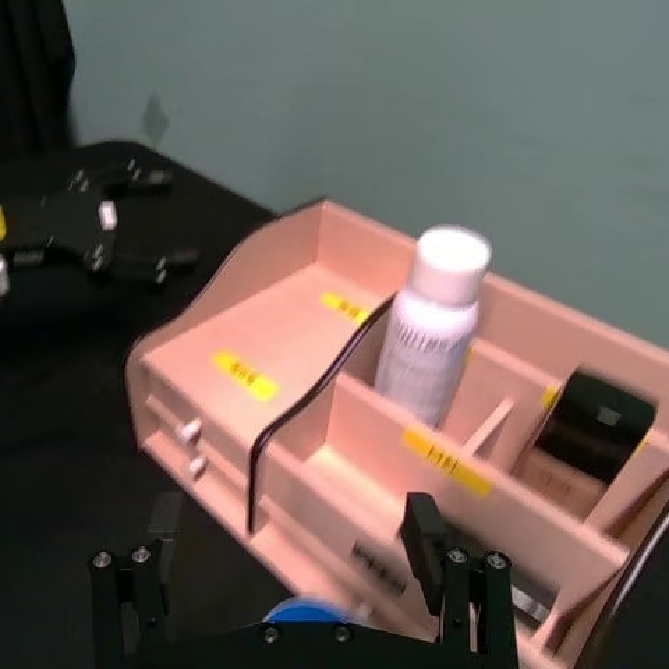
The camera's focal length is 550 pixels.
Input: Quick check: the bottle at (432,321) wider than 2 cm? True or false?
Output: True.
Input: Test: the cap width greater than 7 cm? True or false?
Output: False.
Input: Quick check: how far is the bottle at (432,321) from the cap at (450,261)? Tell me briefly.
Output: Around 3.1 cm, point to point.
